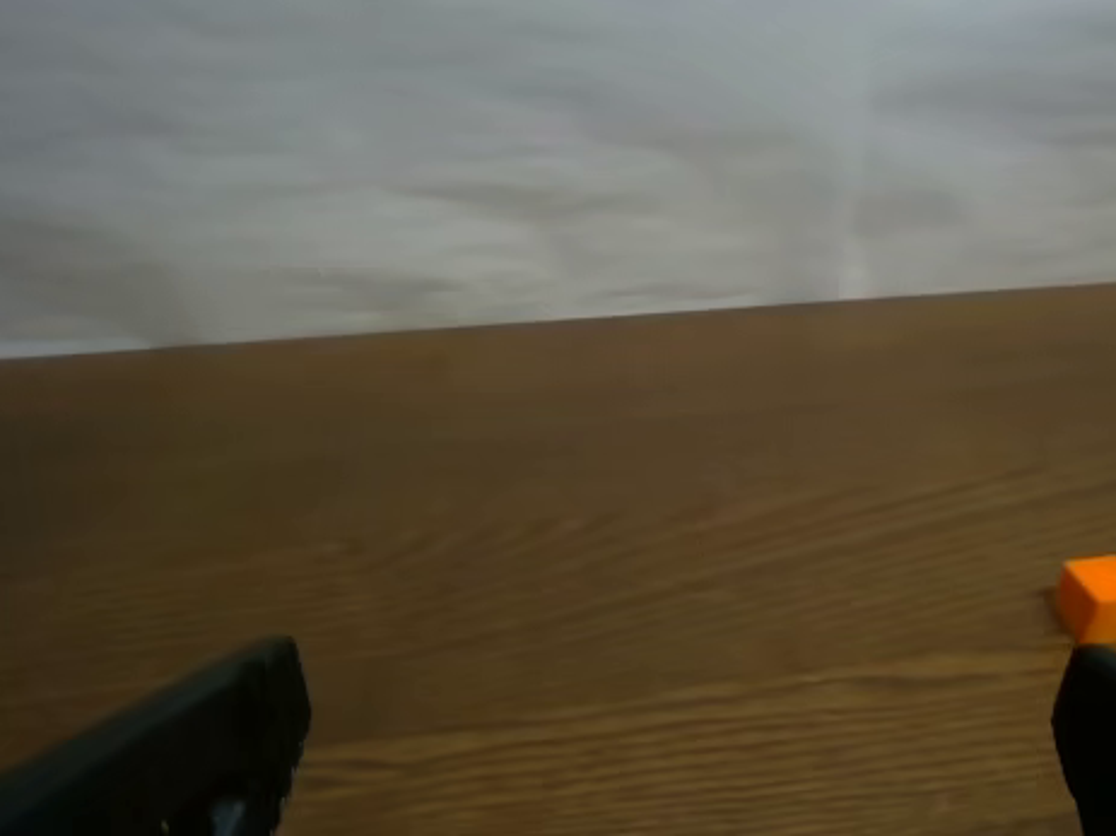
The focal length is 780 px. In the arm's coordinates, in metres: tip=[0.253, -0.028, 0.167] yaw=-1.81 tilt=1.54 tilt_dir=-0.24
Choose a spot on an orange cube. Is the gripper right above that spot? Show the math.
Orange cube: at (1100, 598)
Where the gripper would land: below the image
Gap right in the image: about 0.165 m
Gap up in the image: about 0.188 m
Image right, in the arm's axes = (cos(yaw), sin(yaw)) = (cos(-1.81), sin(-1.81)) = (-0.237, -0.972)
Image up, in the arm's axes = (-sin(yaw), cos(yaw)) = (0.972, -0.237)
Move = gap right * image right + gap up * image up = 0.165 * (-0.237, -0.972) + 0.188 * (0.972, -0.237) = (0.144, -0.205) m
Target = tip + move = (0.253, -0.028) + (0.144, -0.205) = (0.397, -0.233) m
Distance to move = sqrt(0.144^2 + (-0.205)^2) = 0.251 m
Lined up (within 0.02 m)? 0.251 >= 0.02, so no
